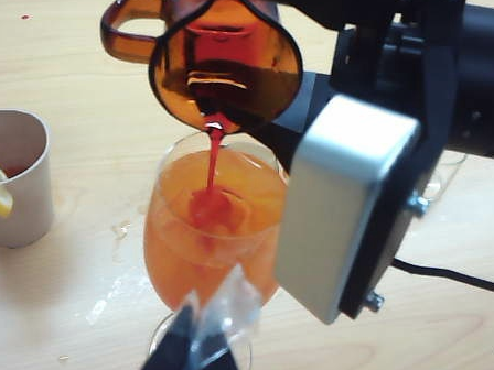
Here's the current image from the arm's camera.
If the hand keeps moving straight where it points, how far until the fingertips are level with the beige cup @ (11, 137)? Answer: The beige cup @ (11, 137) is 27.8 centimeters ahead.
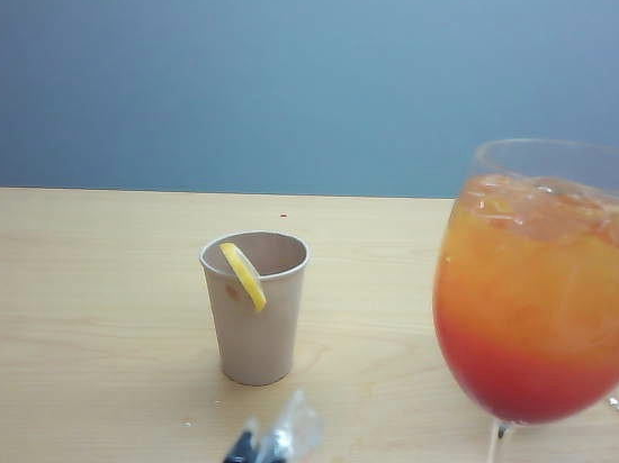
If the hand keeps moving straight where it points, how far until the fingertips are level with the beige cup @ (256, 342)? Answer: The beige cup @ (256, 342) is 20.4 centimeters ahead.
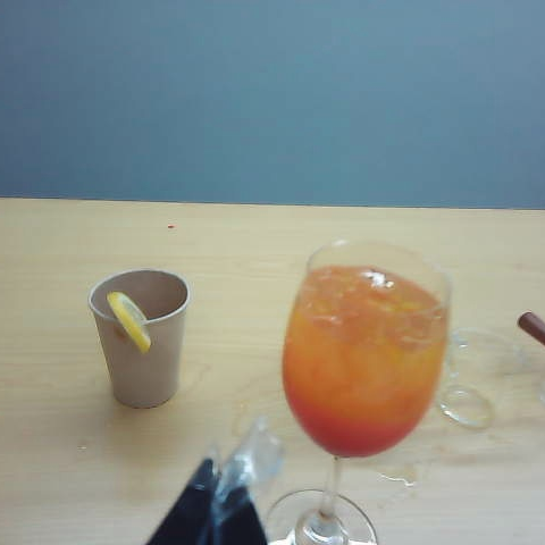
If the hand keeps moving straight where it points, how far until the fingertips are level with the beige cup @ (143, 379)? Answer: The beige cup @ (143, 379) is 24.1 centimeters ahead.
